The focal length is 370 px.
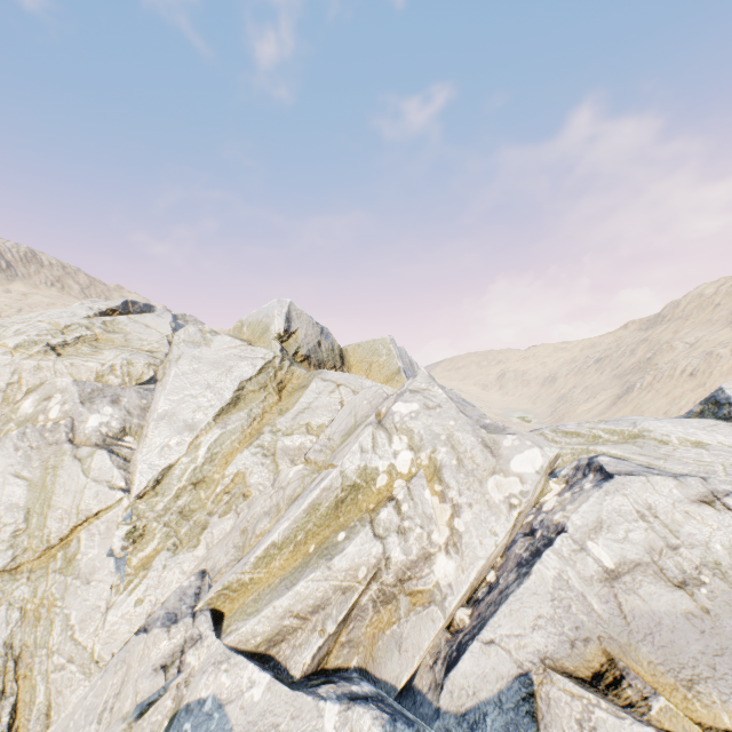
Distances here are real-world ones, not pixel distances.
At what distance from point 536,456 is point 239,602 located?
713 cm

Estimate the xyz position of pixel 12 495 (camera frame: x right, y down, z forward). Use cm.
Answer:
(-1243, 456, 1285)

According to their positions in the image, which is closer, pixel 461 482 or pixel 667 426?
pixel 461 482

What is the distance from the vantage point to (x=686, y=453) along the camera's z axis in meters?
11.8

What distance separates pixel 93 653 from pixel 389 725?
32.6 feet

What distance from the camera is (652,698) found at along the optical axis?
456 cm

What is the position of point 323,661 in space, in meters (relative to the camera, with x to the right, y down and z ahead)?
(-0.80, 5.49, 6.79)

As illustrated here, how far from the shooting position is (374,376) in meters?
20.8

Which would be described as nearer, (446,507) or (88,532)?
(446,507)

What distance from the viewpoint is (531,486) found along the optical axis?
285 inches

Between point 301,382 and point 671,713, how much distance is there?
45.0 feet

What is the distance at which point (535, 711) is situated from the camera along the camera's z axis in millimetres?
5102

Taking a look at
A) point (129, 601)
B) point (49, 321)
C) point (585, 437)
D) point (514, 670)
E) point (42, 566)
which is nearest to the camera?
point (514, 670)

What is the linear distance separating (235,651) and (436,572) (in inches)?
149

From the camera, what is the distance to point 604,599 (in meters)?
5.76

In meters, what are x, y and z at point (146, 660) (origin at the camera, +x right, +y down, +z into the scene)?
(-4.37, 5.87, 7.30)

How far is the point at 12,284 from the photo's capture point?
6662 cm

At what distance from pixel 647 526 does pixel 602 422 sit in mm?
11909

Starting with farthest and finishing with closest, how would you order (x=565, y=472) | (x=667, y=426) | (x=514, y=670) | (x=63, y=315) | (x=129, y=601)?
(x=63, y=315), (x=667, y=426), (x=129, y=601), (x=565, y=472), (x=514, y=670)

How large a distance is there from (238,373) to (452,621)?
39.6 feet

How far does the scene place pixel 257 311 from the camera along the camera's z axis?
1902 centimetres

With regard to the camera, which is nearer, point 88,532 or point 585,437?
point 88,532

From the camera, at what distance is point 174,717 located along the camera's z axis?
5980 millimetres
